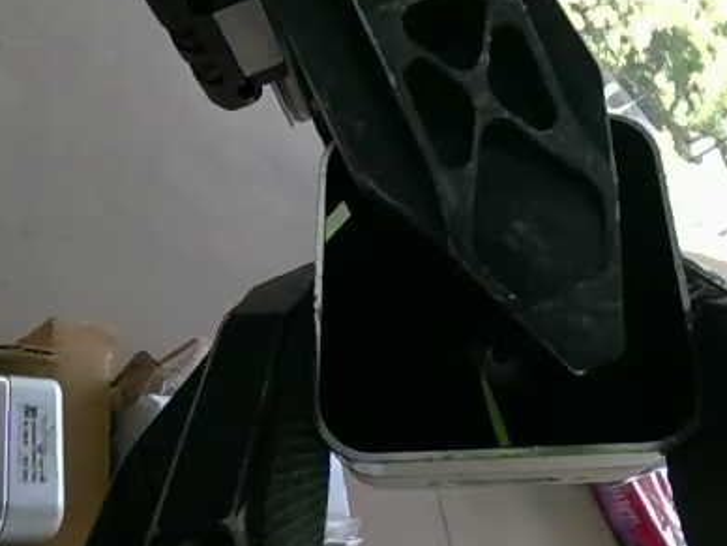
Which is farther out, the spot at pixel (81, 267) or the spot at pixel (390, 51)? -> The farther one is the spot at pixel (81, 267).
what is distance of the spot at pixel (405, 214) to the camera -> Around 7 cm.
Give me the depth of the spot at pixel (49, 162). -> That's 26 cm.
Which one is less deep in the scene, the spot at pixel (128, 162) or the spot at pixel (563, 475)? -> That's the spot at pixel (563, 475).
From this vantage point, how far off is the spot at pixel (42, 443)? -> Somewhere near 17 cm.
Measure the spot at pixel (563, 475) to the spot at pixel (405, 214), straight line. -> Looks like 4 cm.
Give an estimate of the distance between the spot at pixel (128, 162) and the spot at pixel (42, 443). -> About 14 cm.
